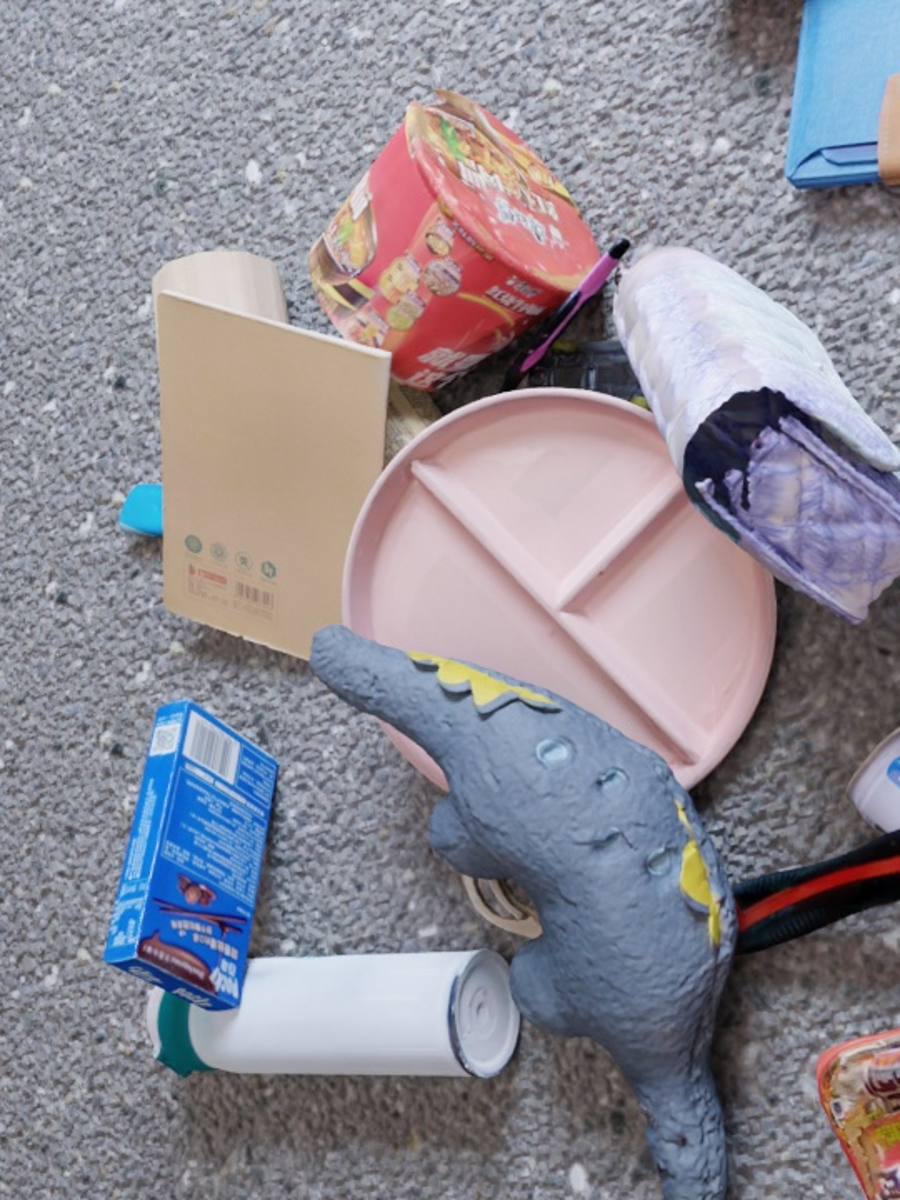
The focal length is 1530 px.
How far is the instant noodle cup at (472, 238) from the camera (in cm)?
83.1
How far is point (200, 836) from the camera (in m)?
0.852
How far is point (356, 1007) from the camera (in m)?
0.827
